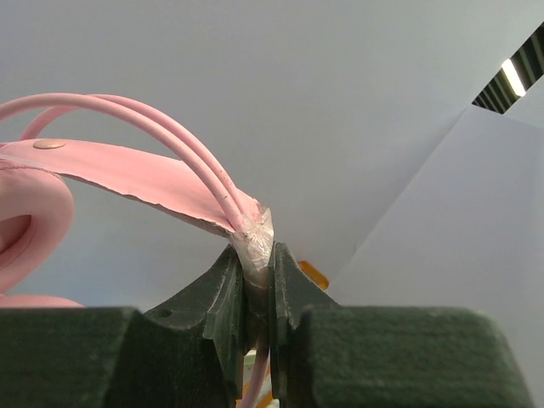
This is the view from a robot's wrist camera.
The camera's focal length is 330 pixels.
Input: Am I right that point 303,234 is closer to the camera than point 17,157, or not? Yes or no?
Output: No.
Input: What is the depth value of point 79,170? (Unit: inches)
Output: Approximately 4.8 in.
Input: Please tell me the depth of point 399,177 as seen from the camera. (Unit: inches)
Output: Approximately 37.3 in.
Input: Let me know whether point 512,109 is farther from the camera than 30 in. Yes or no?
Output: Yes.
